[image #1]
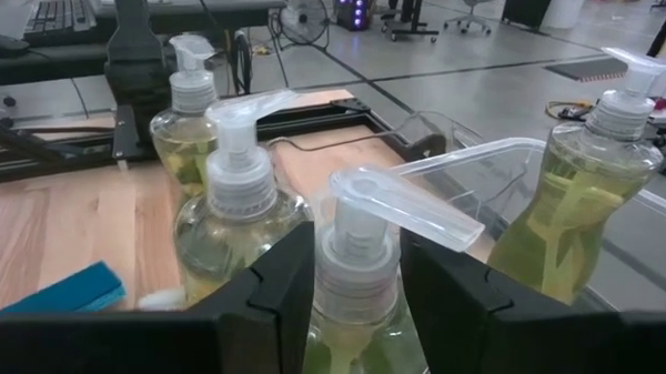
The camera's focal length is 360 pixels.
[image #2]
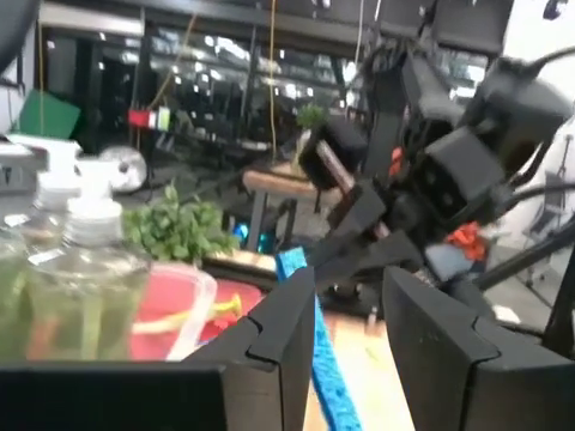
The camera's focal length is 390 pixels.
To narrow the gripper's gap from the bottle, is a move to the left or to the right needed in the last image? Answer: left
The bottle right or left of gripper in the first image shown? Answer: right
